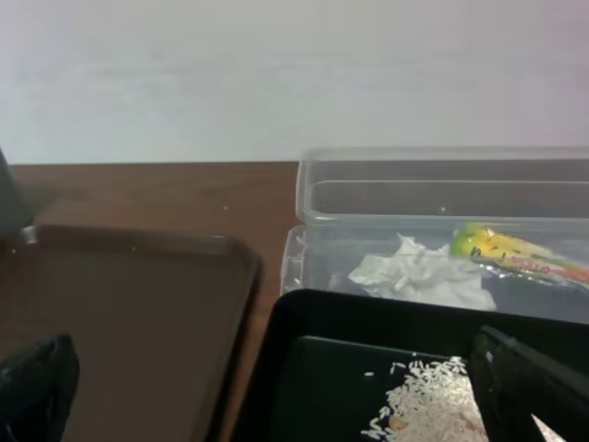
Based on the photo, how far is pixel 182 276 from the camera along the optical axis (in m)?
0.375

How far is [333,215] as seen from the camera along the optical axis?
363mm

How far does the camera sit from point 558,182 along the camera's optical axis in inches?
14.98

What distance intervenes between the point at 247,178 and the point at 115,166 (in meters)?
0.221

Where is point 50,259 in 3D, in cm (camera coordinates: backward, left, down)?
(-39.7, 25.5, 4.1)

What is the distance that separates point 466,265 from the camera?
0.348 meters

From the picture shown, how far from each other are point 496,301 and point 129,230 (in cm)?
36.0

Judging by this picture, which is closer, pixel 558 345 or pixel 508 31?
pixel 558 345

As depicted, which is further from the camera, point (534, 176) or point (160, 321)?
point (534, 176)

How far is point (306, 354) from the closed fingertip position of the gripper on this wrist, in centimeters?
21.6

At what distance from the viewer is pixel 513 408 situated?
8.5 centimetres

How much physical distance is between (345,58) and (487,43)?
182mm

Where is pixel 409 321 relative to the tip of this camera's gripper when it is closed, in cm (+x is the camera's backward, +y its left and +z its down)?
(-20.1, -9.0, 3.8)

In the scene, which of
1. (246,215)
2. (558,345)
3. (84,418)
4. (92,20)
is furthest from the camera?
(92,20)

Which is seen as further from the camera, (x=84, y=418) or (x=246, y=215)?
(x=246, y=215)

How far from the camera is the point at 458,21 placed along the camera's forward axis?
0.518 m

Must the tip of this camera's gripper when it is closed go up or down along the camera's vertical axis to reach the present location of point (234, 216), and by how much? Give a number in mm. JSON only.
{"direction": "up", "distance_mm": 40}

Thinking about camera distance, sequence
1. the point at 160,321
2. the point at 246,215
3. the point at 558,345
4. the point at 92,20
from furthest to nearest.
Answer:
the point at 92,20 > the point at 246,215 > the point at 160,321 > the point at 558,345

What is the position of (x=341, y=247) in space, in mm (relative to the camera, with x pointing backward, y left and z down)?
(-396, -45, 26)

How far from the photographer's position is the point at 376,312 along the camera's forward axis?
29.7 cm

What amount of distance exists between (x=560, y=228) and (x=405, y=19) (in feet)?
1.018

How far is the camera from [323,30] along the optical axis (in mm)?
522

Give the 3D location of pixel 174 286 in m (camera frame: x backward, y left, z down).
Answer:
(-0.363, 0.112, 0.061)

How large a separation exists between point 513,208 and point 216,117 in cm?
39.9

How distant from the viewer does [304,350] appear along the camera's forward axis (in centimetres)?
30.2

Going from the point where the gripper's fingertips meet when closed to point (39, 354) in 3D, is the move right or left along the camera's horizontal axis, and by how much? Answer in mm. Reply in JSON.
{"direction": "left", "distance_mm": 45}

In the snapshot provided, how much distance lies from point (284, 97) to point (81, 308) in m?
0.382
